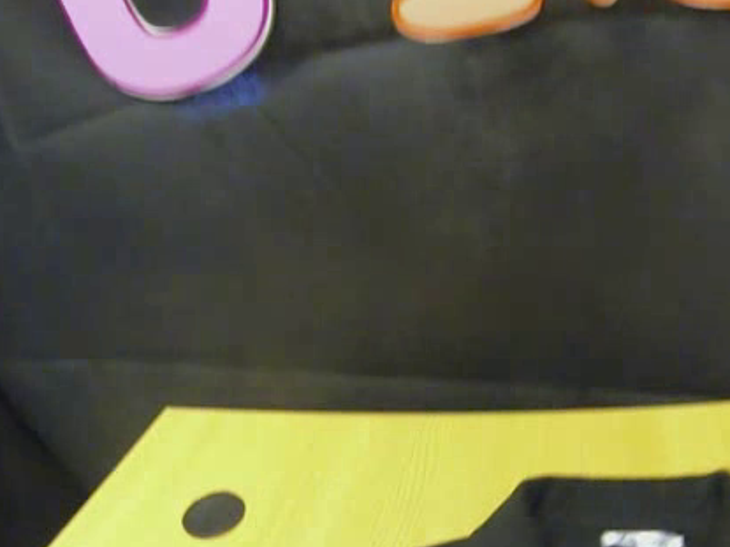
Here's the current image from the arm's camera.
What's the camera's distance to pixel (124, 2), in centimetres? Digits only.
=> 47
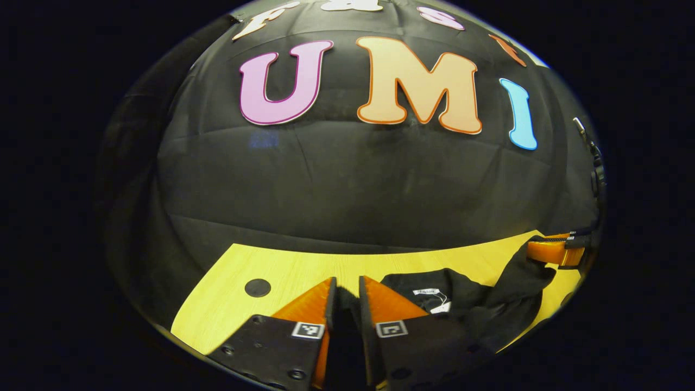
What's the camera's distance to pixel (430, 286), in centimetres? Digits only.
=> 24
